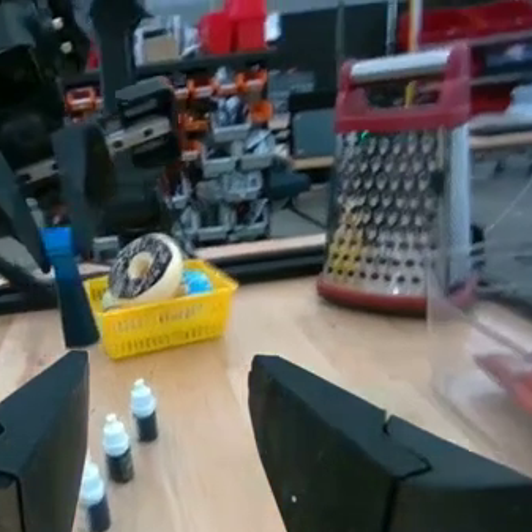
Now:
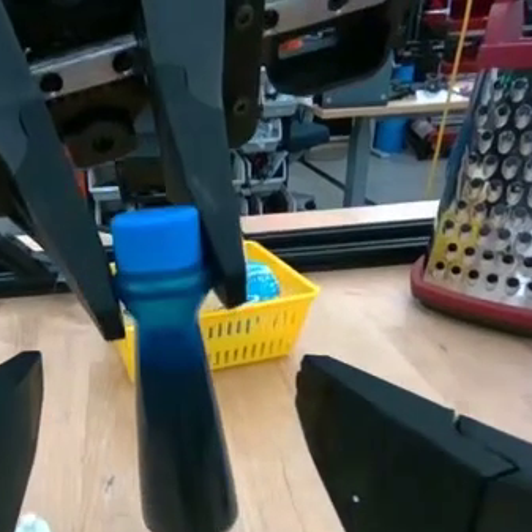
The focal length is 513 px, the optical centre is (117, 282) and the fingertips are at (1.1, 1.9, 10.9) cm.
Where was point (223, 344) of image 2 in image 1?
[171, 327]
